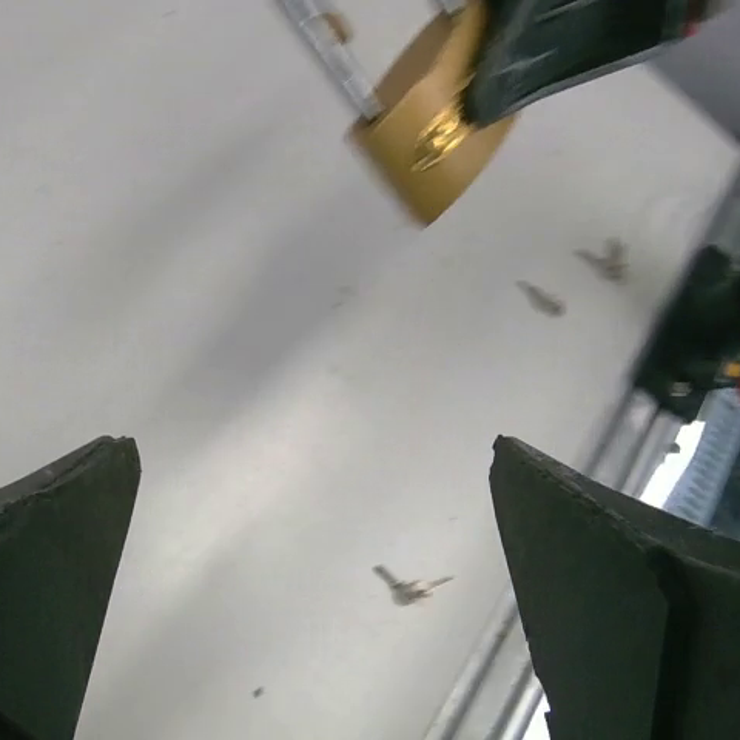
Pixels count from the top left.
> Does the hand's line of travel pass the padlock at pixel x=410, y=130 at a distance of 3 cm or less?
No.
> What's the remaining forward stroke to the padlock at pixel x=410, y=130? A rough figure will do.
About 9 cm along the axis.
